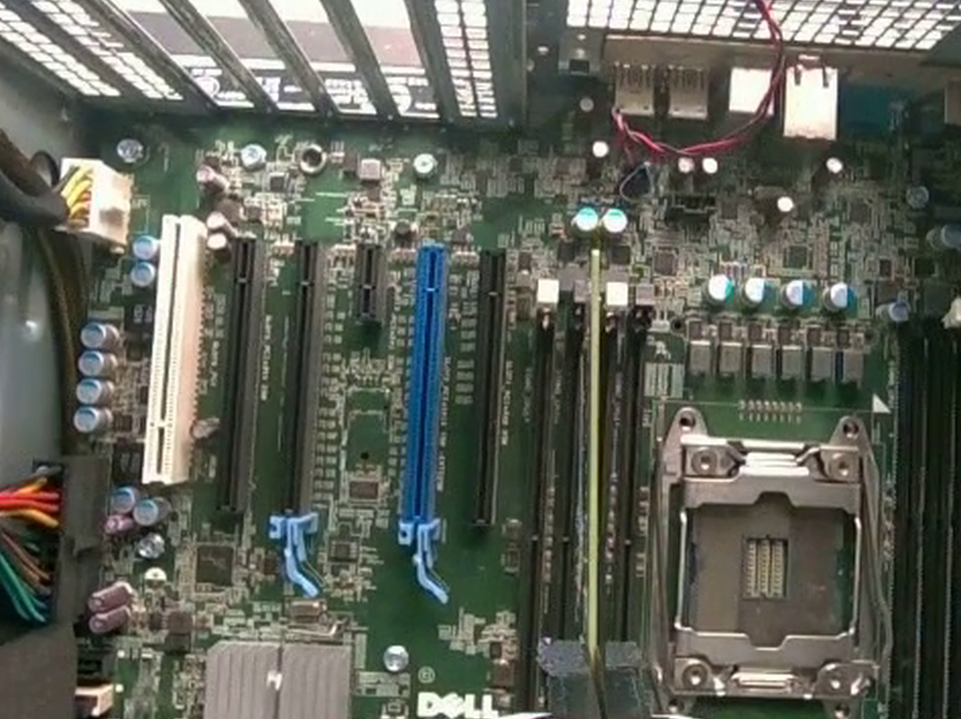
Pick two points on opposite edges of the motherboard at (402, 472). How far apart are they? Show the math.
True size ≈ 26.3 cm
Endpoints: (114, 482), (898, 457)
Size in pixels = √((898 - 114)² + (482 - 457)²) = 784 px
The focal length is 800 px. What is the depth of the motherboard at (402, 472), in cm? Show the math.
Distance = focal length × true size / size in pixels = 800 × 26.3 / 784 = 26.8 cm
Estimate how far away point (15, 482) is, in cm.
24.5
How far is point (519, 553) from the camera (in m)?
0.267
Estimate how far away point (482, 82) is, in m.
0.234
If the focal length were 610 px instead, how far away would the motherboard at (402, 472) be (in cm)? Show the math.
Distance = focal length × true size / size in pixels = 610 × 26.3 / 784 = 20.5 cm
